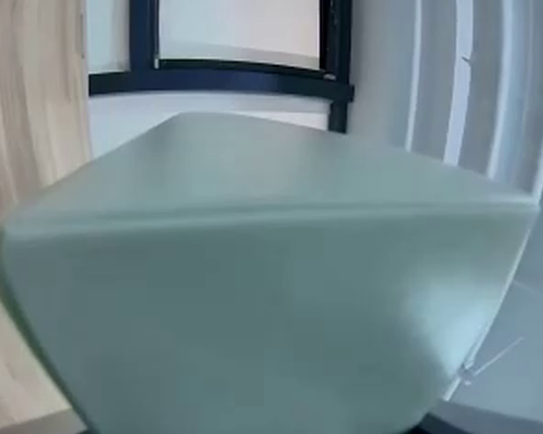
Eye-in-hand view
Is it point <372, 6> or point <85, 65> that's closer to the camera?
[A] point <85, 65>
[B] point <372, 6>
A
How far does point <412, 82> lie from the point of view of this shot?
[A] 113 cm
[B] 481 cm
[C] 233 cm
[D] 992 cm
A
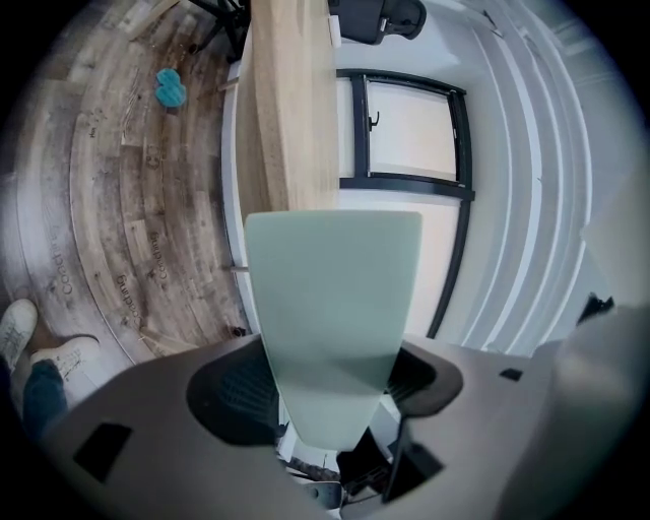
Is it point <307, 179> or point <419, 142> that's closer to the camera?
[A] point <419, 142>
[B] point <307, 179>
B
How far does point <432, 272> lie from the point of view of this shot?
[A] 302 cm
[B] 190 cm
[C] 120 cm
C
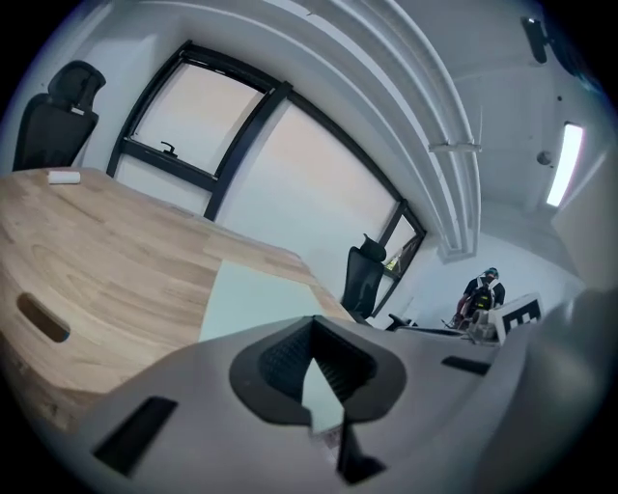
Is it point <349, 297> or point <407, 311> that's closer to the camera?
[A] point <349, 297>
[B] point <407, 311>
A
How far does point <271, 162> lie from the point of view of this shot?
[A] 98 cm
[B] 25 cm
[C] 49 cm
A
